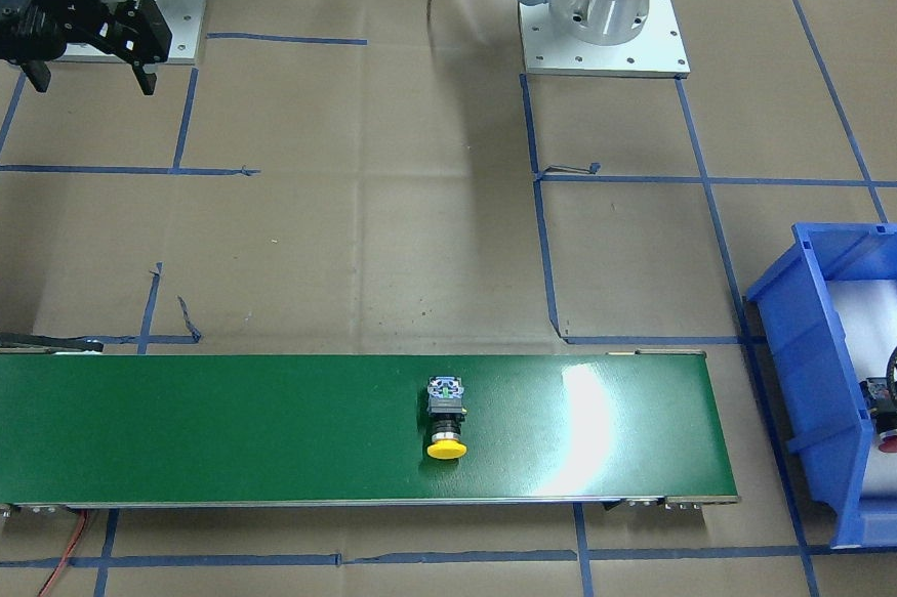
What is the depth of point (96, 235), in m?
0.908
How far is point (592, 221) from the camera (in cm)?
95.4
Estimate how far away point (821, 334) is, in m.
0.765
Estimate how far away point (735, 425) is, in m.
0.824
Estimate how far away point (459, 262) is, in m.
0.912
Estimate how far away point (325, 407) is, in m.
0.745
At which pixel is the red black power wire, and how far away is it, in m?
(75, 542), 0.727 m
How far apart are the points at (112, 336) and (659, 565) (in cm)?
66.1
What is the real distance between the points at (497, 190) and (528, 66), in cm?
23.3
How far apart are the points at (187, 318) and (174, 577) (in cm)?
28.3
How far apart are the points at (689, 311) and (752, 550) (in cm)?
27.7
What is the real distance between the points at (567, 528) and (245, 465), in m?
0.346
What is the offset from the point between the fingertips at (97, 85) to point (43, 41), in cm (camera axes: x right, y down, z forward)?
4.0, 0.7, -16.7
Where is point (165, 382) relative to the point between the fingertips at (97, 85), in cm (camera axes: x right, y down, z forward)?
1.5, 28.4, 12.6
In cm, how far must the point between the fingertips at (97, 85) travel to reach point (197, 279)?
32.4
